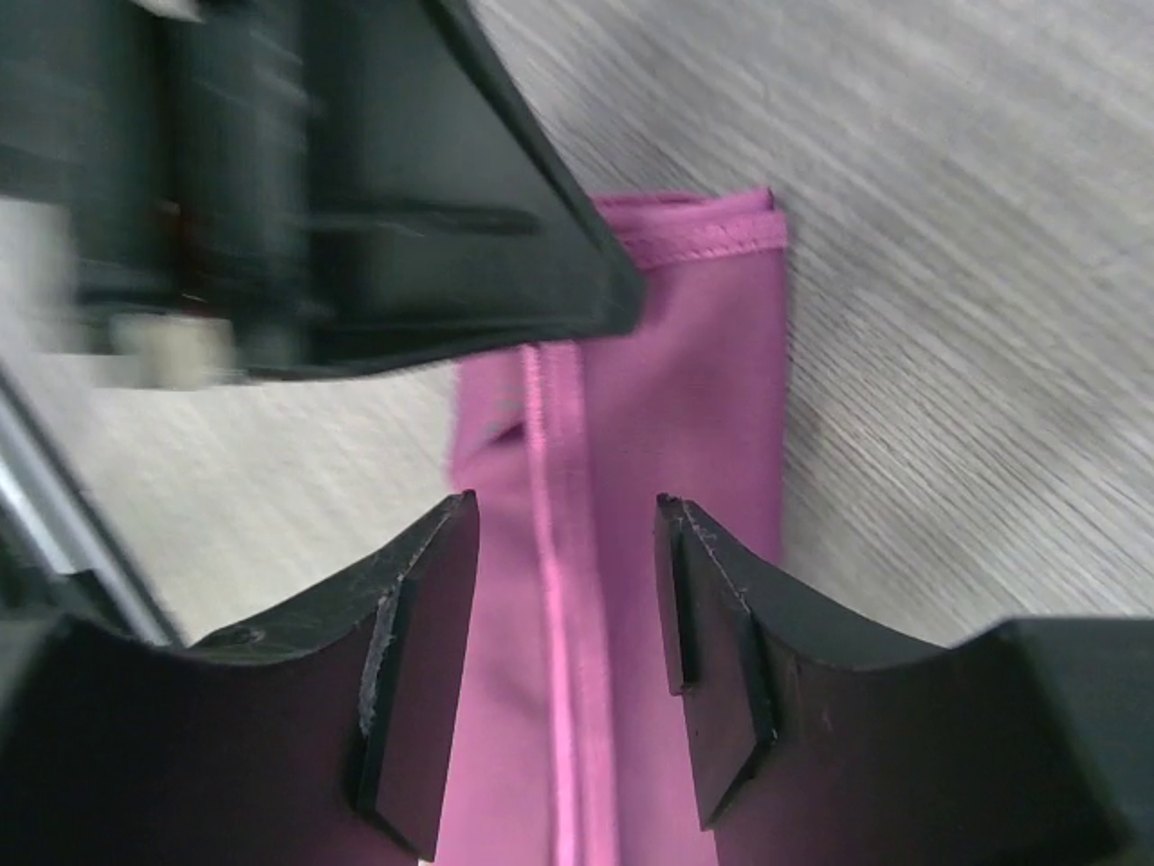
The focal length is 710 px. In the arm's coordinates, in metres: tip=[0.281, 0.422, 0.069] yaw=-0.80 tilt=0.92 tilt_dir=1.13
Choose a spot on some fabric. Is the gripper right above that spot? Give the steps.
Fabric: at (574, 432)
Spot straight below the gripper: (629, 498)
Offset right in the image ≈ -0.013 m
Offset up in the image ≈ 0.017 m
Image right, in the arm's axes = (cos(yaw), sin(yaw)) = (cos(-0.80), sin(-0.80)) = (0.697, -0.717)
Image up, in the arm's axes = (-sin(yaw), cos(yaw)) = (0.717, 0.697)
Move = offset right × image right + offset up × image up = -0.013 × (0.697, -0.717) + 0.017 × (0.717, 0.697) = (0.003, 0.021) m
Goal = tip + move = (0.281, 0.422) + (0.003, 0.021) = (0.284, 0.443) m
Distance to move = √(0.003² + 0.021²) = 0.021 m
Lined up (within 0.02 m)? 0.021 ≥ 0.02, so no
